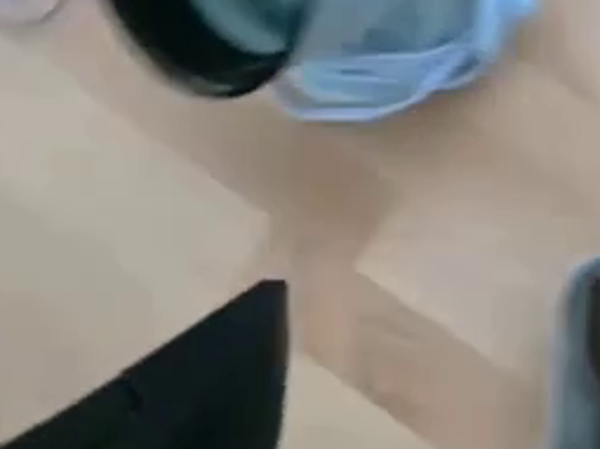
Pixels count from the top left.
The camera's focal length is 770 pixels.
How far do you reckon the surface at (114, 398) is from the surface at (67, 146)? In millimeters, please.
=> 380 mm
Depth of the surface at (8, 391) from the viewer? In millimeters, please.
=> 401 mm
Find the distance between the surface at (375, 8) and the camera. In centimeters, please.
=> 28.6 cm
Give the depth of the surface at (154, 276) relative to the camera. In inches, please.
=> 15.8 in
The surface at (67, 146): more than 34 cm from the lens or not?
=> yes
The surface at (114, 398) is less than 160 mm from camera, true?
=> yes
